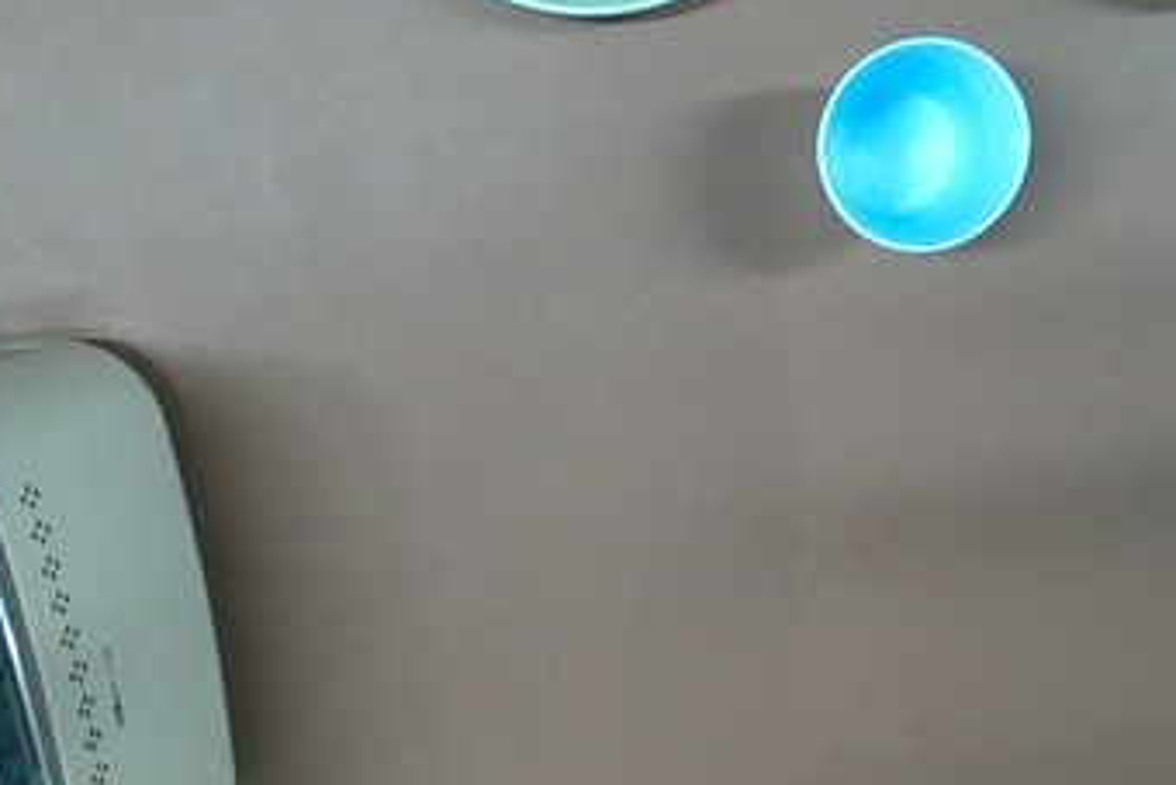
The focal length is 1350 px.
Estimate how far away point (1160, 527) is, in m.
0.598
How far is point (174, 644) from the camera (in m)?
0.566
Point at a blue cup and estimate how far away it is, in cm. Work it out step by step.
Location: (925, 129)
Edges: (923, 39), (923, 250)
Size in pixels = 250 - 39 = 211 px
True size ~ 7.8 cm
Depth = focal length * true size / size in pixels = 1350 * 7.8 / 211 = 49.9 cm
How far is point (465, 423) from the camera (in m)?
0.604
